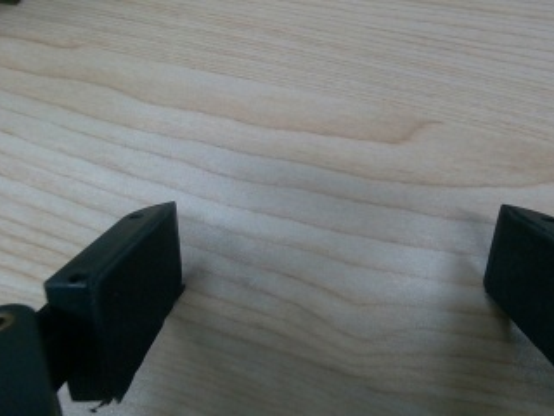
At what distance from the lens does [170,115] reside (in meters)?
0.130

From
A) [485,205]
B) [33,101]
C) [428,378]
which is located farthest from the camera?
[33,101]

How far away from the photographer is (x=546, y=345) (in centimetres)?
7.0

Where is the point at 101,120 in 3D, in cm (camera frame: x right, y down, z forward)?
(-6.0, -3.0, 13.0)

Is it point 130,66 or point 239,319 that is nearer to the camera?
point 239,319

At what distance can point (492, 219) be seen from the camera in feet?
0.349

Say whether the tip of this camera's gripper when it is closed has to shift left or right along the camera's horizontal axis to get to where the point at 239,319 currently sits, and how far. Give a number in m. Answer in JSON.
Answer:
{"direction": "left", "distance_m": 0.024}

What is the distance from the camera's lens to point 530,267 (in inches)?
2.88

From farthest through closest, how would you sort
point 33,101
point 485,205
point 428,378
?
point 33,101 → point 485,205 → point 428,378

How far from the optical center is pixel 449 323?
94 millimetres

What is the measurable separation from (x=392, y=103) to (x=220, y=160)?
0.062 metres

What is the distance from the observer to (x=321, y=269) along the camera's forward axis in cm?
10.2

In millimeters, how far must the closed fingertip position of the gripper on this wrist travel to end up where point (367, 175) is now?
22

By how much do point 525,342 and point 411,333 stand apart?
0.028 metres

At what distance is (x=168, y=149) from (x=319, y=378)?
8.2 cm

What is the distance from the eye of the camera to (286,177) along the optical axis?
0.382 feet

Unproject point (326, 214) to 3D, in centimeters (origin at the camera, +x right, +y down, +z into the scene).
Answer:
(1.5, 0.2, 11.0)

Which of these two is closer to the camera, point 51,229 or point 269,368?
point 269,368

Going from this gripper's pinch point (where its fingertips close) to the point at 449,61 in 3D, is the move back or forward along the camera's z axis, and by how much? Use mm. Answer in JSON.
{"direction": "forward", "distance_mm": 24}

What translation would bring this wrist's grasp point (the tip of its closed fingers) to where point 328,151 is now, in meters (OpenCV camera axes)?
(0.002, -0.024, 0.008)

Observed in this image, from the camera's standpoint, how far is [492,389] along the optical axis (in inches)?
3.40

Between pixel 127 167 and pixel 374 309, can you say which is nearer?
pixel 374 309

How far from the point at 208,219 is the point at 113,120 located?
5.2cm

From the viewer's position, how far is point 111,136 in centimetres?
12.7

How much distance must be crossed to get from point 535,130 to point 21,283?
0.163 m

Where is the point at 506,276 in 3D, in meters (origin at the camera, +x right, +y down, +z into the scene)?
(0.050, 0.015, 0.079)

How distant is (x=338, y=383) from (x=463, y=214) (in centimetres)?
6.0
